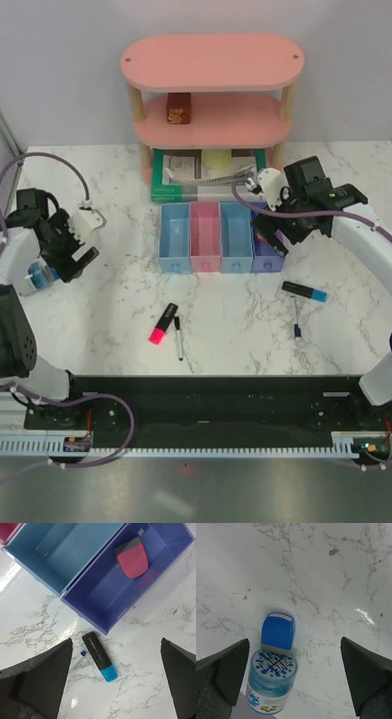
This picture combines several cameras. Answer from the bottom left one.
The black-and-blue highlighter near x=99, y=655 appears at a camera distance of 28.9 centimetres.
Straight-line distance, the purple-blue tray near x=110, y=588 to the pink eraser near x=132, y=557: 6.1 centimetres.
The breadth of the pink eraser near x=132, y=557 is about 4.3 centimetres.
